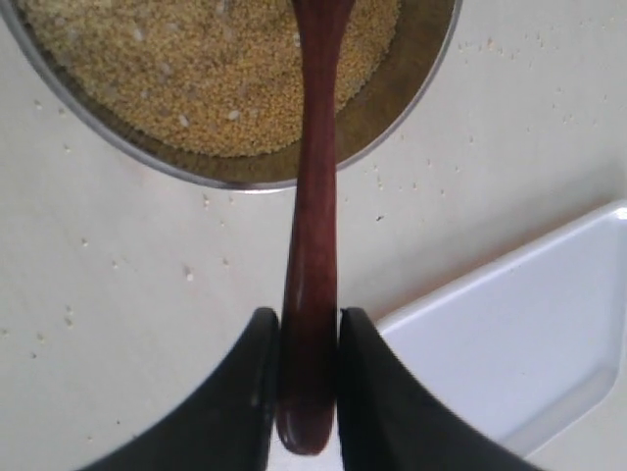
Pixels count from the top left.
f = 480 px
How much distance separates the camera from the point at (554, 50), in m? Maybe 0.287 meters.
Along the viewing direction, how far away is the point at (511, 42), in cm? Approximately 26.9 centimeters.
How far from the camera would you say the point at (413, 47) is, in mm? It's roughly 173 millimeters from the lens.
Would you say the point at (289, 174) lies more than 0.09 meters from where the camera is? yep
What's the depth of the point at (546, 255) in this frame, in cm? That's 34.1 centimeters.
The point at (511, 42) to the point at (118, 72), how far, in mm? About 218 millimeters apart.
